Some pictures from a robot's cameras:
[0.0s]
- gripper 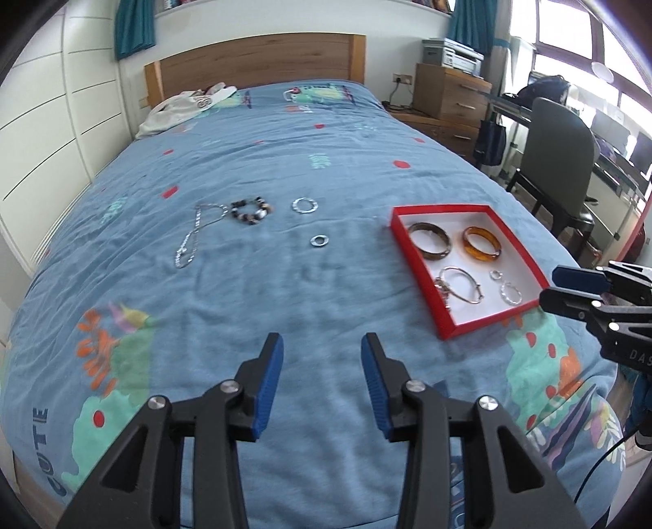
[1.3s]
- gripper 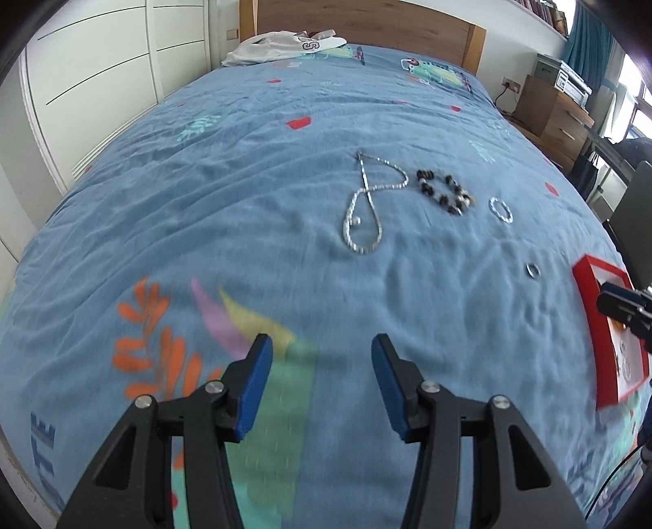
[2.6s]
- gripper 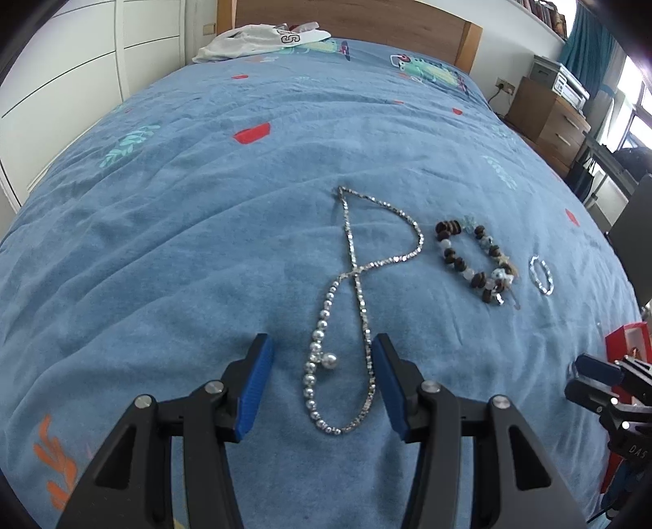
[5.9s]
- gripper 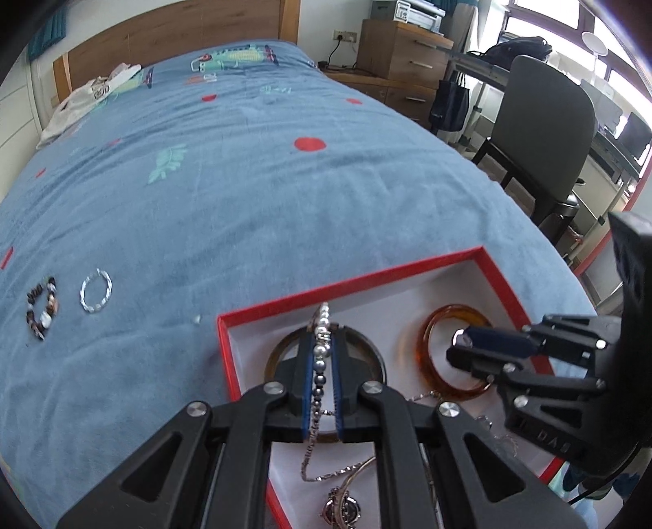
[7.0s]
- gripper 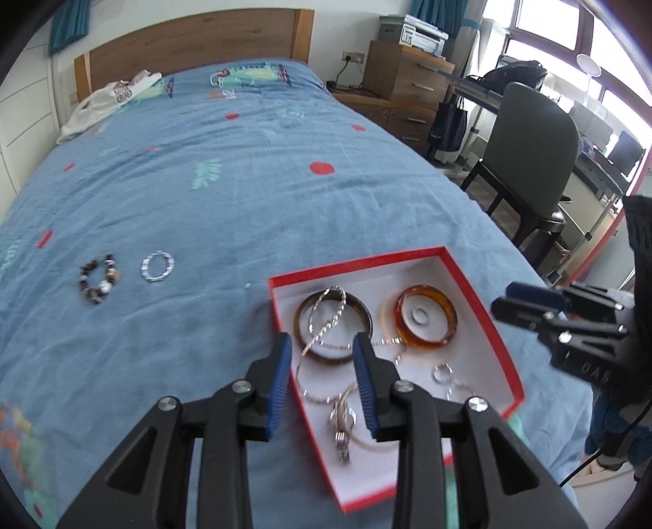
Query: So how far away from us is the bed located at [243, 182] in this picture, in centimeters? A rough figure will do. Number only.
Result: 36
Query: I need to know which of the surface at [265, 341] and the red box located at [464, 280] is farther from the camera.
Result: red box located at [464, 280]
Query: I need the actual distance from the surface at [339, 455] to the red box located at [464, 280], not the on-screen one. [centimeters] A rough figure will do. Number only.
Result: 22
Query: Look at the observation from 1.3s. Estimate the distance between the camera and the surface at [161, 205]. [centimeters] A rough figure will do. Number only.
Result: 23
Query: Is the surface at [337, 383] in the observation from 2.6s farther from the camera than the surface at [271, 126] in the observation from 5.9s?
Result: No.
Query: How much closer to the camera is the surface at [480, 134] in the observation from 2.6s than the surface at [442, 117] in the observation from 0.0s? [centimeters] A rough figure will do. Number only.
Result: 100
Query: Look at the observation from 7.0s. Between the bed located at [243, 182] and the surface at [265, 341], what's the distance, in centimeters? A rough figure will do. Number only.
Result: 26
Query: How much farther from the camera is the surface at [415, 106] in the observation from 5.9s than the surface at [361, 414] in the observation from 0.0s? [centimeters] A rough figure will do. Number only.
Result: 111
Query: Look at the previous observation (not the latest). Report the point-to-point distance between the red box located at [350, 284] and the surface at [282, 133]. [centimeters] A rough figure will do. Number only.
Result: 29
